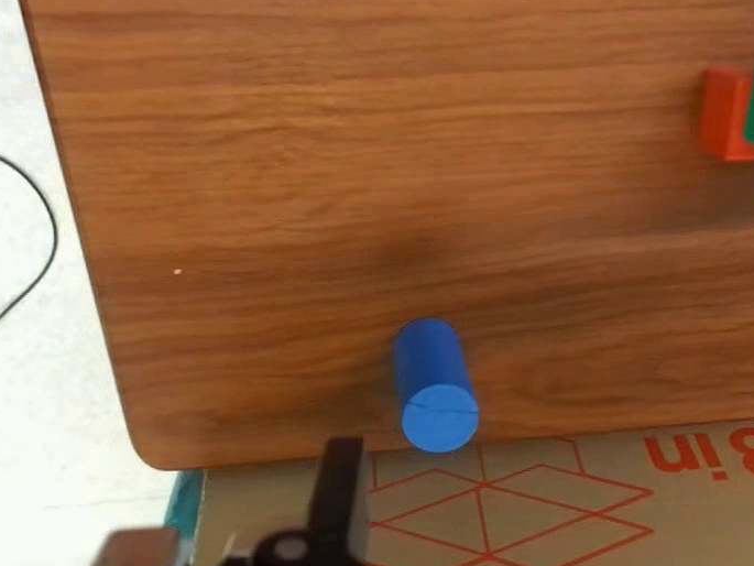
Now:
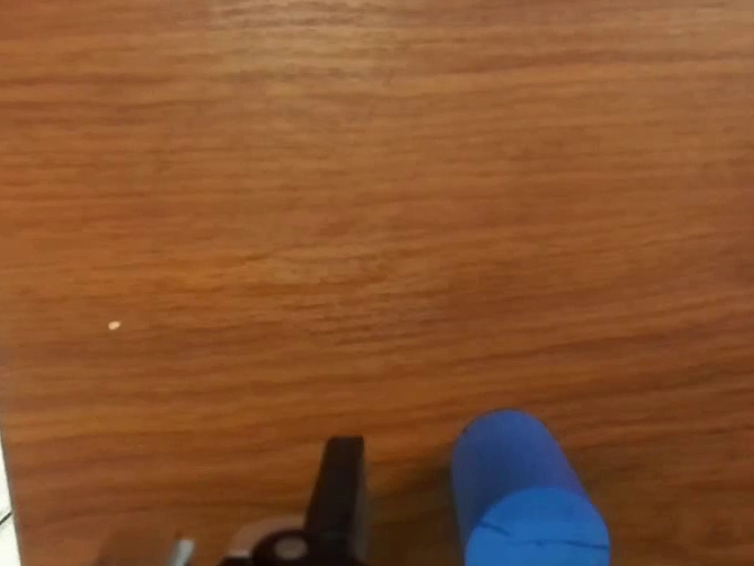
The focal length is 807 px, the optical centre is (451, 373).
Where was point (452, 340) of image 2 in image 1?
[392, 277]
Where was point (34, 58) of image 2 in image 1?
[113, 103]
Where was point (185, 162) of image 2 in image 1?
[217, 169]
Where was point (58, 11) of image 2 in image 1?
[127, 72]
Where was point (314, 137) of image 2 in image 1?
[300, 152]
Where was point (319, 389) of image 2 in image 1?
[310, 307]
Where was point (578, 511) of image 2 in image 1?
[460, 396]
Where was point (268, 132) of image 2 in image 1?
[270, 150]
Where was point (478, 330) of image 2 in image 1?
[408, 271]
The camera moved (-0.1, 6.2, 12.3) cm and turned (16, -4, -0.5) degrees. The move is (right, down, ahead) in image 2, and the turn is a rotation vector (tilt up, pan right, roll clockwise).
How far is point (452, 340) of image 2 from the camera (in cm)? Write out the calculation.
In image 1: (392, 277)
Lens distortion: small
Corrected for the turn = (392, 277) rotated by (-16, 4, 0.5) degrees = (448, 504)
Parallax in y = 504 - 340 = 164 px
Pixels from centre = 504 - 373 = 131 px
Depth = (focal length * move down - pixels from centre * move ahead) / parallax = (807 * 6.2 - 131 * 12.3) / 164 = (5003.4 - 1611.3) / 164 = 3392.1 / 164 = 20.7 cm
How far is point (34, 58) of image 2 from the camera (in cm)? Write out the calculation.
In image 1: (113, 103)
Lens distortion: small
Corrected for the turn = (113, 103) rotated by (-16, 4, 0.5) degrees = (194, 339)
Parallax in y = 339 - 58 = 281 px
Pixels from centre = 339 - 373 = -34 px
Depth = (focal length * move down - pixels from centre * move ahead) / parallax = (807 * 6.2 - (-34) * 12.3) / 281 = (5003.4 - (-418.2)) / 281 = 5421.6 / 281 = 19.3 cm
